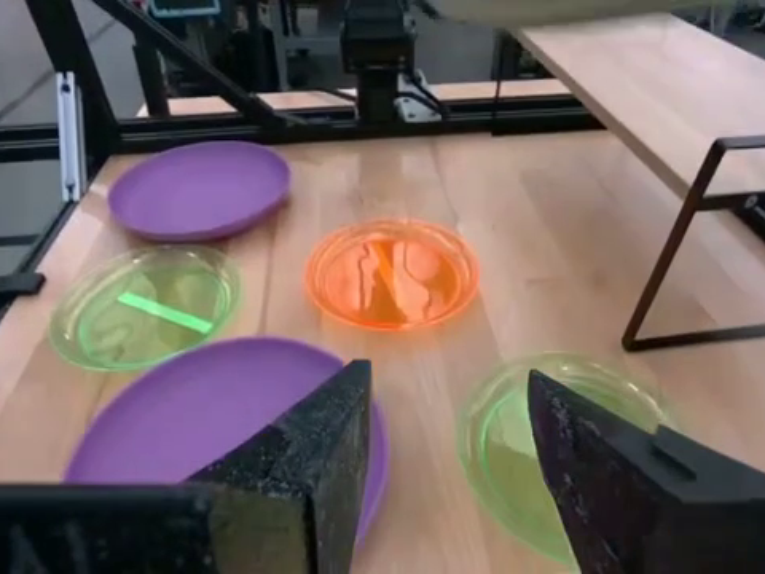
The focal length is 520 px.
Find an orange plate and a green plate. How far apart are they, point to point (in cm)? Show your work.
Orange plate: at (392, 273), depth ≈ 47.2 cm
Green plate: at (147, 308), depth ≈ 44.2 cm
Offset across the image ≈ 21.3 cm
Depth offset = 47.2 − 44.2 = 3.0 cm
Distance = √(offset across the image² + depth offset²) = √(21.3² + 3.0²) = 21.5 cm
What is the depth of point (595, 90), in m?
0.425
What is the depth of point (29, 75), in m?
2.990
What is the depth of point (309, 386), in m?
0.365
